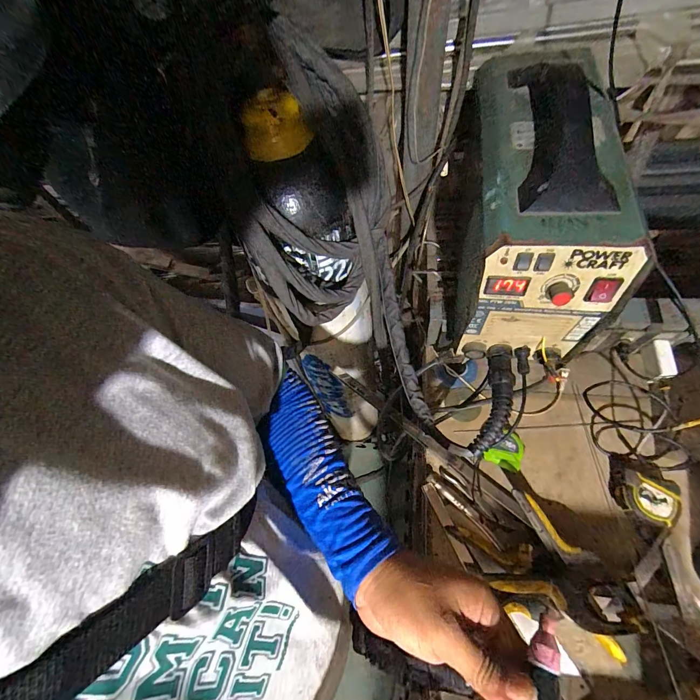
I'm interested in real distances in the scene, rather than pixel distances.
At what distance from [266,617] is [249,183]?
1.452ft

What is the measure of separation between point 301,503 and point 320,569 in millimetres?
67

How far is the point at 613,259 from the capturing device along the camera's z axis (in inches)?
13.00

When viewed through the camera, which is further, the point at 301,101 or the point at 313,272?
the point at 313,272

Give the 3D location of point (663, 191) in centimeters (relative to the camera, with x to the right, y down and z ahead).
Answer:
(103.7, -52.4, 109.7)

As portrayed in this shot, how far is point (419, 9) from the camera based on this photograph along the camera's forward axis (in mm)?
474

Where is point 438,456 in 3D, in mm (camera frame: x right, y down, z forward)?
(169, 202, 630)

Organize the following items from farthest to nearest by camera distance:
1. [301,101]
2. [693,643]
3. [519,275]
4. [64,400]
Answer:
[693,643] → [301,101] → [519,275] → [64,400]

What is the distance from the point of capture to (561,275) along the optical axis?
355 millimetres

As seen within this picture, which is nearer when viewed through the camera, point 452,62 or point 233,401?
point 233,401

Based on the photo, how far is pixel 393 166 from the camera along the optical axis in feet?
2.142

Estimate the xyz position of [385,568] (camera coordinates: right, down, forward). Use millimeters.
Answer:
(28, 175, 266)

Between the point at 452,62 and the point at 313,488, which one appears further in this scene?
the point at 452,62

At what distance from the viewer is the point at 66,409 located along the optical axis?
0.163 m

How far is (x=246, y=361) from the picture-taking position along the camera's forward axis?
12.77 inches

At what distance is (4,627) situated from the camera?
0.392 ft

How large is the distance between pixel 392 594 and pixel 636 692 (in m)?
0.522

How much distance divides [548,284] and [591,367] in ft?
1.408

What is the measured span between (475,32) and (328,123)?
0.273 metres

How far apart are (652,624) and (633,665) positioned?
62 millimetres

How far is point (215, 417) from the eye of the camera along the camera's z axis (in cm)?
23.4

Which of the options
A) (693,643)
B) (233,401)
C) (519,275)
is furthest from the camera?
(693,643)

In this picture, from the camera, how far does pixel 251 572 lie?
0.244 metres
